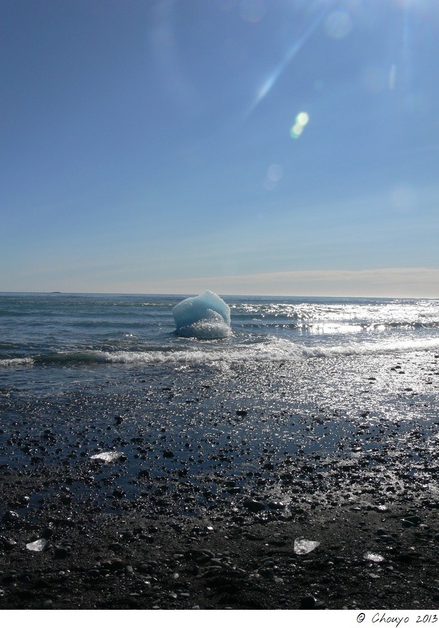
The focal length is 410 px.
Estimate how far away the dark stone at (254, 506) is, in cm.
515.6
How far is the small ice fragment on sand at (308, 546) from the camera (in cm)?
427.5
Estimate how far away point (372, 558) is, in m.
4.055
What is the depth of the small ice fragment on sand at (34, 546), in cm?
423.8
